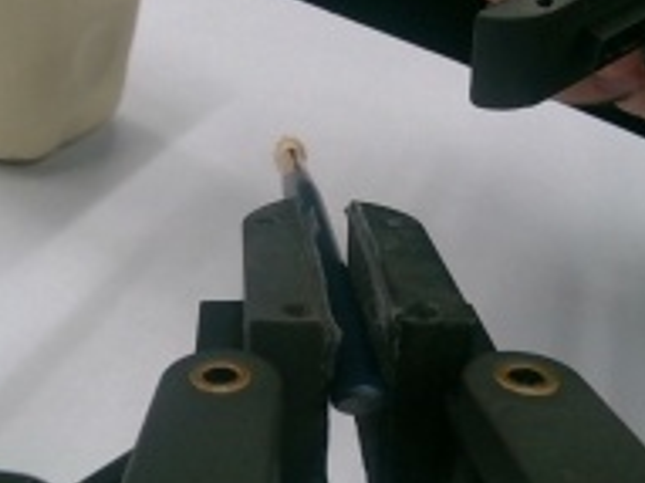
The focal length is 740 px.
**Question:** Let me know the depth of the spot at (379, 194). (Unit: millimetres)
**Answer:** Roughly 354 millimetres from the viewpoint.

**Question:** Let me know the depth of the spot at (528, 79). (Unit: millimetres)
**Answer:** Roughly 153 millimetres from the viewpoint.

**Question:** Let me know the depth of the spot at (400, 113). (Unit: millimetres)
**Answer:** Roughly 427 millimetres from the viewpoint.

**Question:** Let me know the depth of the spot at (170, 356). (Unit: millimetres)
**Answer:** Roughly 239 millimetres from the viewpoint.

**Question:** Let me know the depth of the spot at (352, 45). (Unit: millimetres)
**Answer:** Roughly 480 millimetres from the viewpoint.

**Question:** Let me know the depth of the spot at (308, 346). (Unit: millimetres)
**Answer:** Roughly 68 millimetres from the viewpoint.

